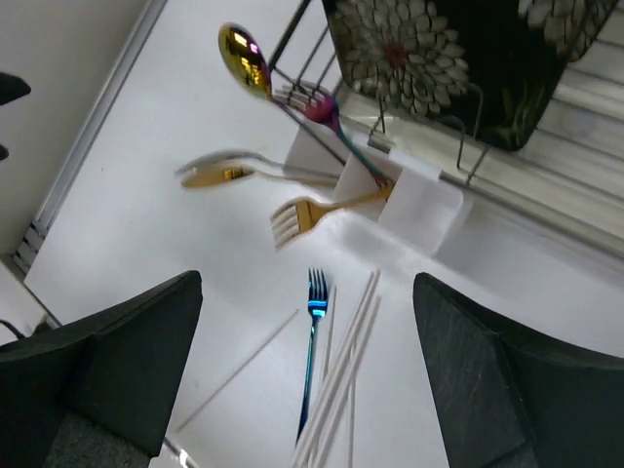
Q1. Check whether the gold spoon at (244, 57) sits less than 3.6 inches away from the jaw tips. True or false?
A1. False.

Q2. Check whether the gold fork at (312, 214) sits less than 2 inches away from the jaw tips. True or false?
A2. False.

